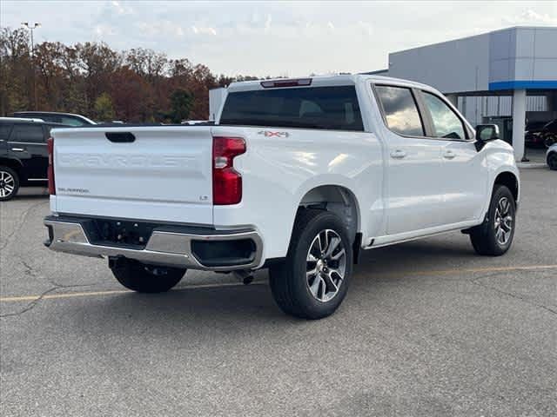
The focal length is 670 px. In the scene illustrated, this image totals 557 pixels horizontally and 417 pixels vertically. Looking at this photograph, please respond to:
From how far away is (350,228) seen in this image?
19.5 feet

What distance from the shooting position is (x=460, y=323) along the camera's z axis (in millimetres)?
5398

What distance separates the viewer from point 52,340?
514 cm

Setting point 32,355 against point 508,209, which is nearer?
point 32,355

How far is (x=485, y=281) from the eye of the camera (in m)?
6.83

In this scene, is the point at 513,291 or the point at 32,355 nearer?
the point at 32,355

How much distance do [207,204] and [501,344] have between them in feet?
7.76

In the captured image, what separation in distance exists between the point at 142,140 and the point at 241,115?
6.95ft

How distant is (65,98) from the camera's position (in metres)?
67.9

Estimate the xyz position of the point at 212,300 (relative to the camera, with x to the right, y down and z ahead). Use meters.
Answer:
(-0.62, 0.87, 6.30)

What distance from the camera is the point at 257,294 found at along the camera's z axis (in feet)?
21.4

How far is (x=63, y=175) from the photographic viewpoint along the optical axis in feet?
18.1

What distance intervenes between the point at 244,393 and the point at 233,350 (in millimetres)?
803

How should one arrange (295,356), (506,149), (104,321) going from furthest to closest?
(506,149) → (104,321) → (295,356)

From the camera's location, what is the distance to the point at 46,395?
4.09 metres

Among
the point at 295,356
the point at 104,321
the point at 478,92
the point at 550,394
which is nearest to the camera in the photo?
the point at 550,394

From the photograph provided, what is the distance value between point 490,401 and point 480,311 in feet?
6.36

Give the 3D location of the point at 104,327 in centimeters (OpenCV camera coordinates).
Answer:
(-143, 98, 548)

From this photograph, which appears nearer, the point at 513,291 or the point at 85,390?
the point at 85,390

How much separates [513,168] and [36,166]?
35.9 feet

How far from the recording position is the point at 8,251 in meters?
9.02

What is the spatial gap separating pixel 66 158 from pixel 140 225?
100cm

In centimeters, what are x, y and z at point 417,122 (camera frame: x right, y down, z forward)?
(140, -87, 675)
